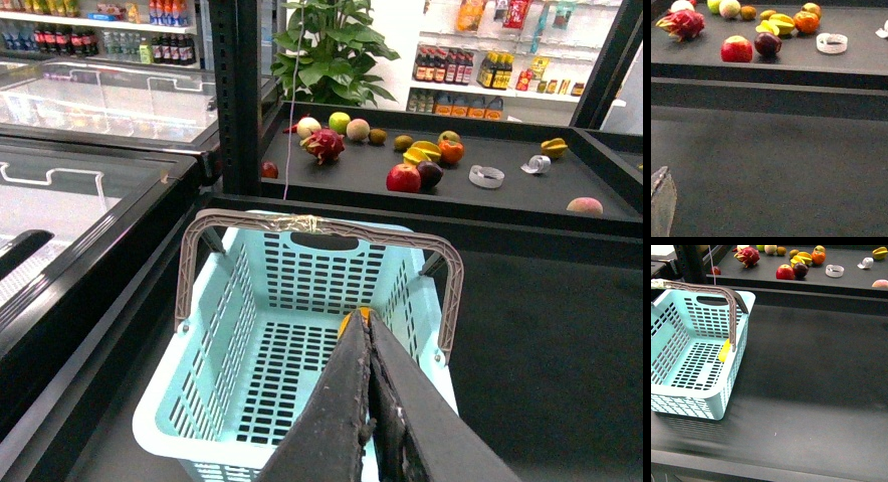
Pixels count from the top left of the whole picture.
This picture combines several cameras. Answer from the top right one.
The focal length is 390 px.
### Point x=864, y=204 is how far from the camera?
0.658 metres.

### Point x=661, y=17 is how far from the camera?
1.471 metres.

### Point x=787, y=231 is how far from the camera?
0.626 metres.

